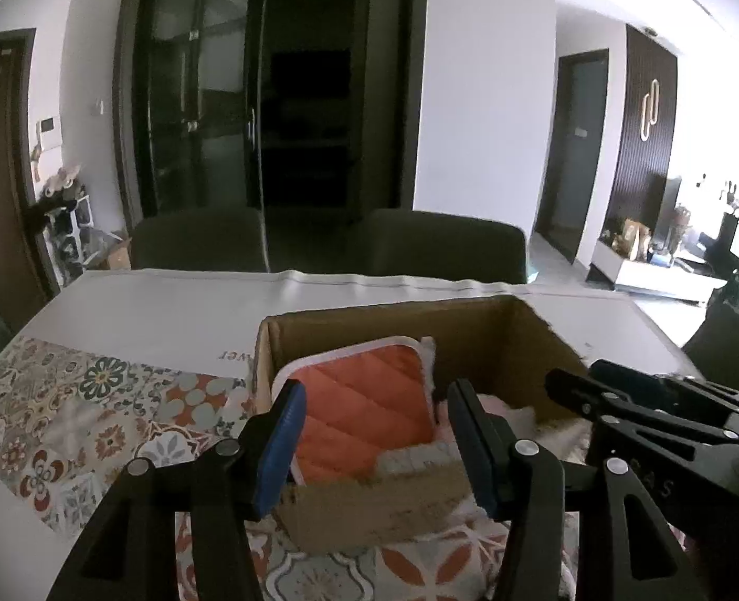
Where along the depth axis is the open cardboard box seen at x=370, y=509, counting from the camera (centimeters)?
15.7 cm
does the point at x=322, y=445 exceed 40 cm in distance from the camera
no
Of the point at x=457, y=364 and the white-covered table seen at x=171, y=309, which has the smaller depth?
the point at x=457, y=364
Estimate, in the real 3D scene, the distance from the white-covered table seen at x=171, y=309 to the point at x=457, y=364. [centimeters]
50.1 cm
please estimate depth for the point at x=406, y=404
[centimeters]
28.6 cm
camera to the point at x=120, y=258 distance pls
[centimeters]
141.1 cm
